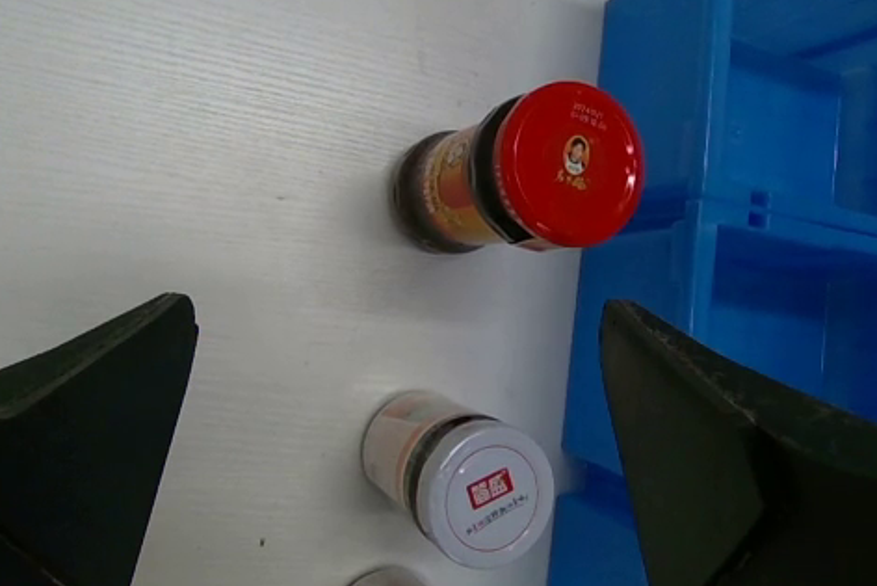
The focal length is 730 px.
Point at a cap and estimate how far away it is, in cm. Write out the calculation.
Pixel: (567, 142)
Endpoints: (569, 82), (569, 246)
Apparent span = 246 − 82 = 164 px
Real span ≈ 6.4 cm
Distance = focal length × real span / apparent span = 730 × 6.4 / 164 = 28.5 cm
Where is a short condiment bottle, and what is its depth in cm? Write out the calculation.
Pixel: (472, 477)
Endpoints: (414, 519), (507, 426)
Apparent span = √((507 − 414)² + (519 − 426)²) = 132 px
Real span ≈ 5.6 cm
Distance = focal length × real span / apparent span = 730 × 5.6 / 132 = 31.0 cm
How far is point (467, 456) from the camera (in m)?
0.307
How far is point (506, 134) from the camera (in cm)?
27.8
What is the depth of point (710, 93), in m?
0.345
